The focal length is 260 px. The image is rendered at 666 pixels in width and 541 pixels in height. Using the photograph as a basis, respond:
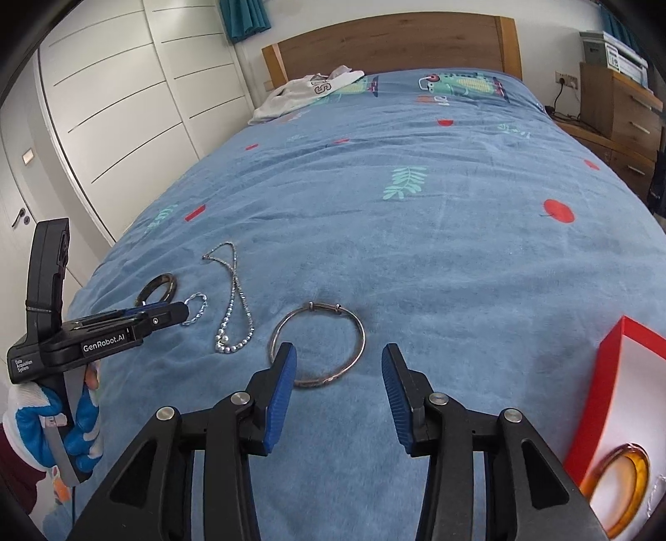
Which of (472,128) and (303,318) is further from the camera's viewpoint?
(472,128)

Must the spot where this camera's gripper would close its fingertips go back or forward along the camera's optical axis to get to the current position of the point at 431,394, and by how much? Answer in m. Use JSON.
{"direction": "back", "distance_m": 0.050}

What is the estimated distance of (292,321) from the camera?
0.630 ft

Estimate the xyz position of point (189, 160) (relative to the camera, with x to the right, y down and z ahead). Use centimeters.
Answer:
(-84.4, -70.1, 114.9)

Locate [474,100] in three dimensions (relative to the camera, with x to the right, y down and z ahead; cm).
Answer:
(50.8, -69.2, 68.0)

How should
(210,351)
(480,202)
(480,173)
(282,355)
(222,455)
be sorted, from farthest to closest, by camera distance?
(480,173) > (480,202) > (210,351) > (282,355) > (222,455)

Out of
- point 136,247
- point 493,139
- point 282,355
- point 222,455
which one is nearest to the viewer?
point 222,455

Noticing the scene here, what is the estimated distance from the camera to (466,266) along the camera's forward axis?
18.8 centimetres

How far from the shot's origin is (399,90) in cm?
82.7

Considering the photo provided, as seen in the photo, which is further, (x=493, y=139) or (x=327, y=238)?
(x=493, y=139)

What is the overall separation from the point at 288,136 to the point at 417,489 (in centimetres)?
77.6

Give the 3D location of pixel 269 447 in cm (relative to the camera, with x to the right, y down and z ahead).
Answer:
(-2.1, 5.0, 6.5)

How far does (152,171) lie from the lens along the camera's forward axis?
94.5 cm

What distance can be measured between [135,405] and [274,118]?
1.24 metres

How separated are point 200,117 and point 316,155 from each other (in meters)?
1.30

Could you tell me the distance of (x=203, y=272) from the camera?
0.27 m

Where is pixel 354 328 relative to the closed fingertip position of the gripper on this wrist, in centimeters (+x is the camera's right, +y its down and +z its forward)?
(0.9, -0.5, 4.7)

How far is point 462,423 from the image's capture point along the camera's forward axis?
0.06 meters

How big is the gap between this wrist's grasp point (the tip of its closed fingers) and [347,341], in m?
0.04

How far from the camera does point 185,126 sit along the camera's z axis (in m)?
1.05

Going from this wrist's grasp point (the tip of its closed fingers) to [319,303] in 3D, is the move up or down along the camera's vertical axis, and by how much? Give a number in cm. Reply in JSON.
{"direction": "up", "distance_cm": 2.1}

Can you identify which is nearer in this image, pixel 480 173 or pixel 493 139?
pixel 480 173

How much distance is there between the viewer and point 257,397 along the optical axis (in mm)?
78

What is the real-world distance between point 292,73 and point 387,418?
6.074ft

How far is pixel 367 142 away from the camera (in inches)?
16.85

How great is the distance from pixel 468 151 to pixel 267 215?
0.33m

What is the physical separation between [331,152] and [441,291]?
1.172ft
